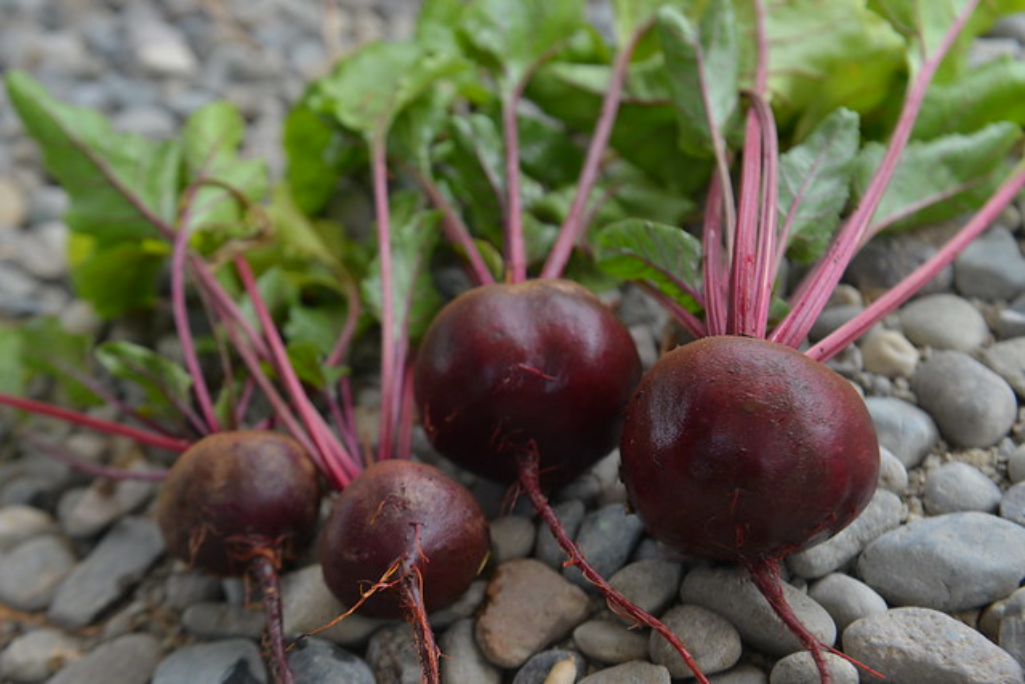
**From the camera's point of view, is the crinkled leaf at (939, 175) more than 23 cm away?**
yes

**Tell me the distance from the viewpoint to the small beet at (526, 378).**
37.1 cm

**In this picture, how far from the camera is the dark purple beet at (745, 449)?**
32.8 cm

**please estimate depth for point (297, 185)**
52.6 cm

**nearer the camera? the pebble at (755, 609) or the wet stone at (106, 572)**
the pebble

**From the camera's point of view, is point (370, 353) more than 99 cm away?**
no

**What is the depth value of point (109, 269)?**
49.2 cm

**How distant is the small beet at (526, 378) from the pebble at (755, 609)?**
9.4 cm

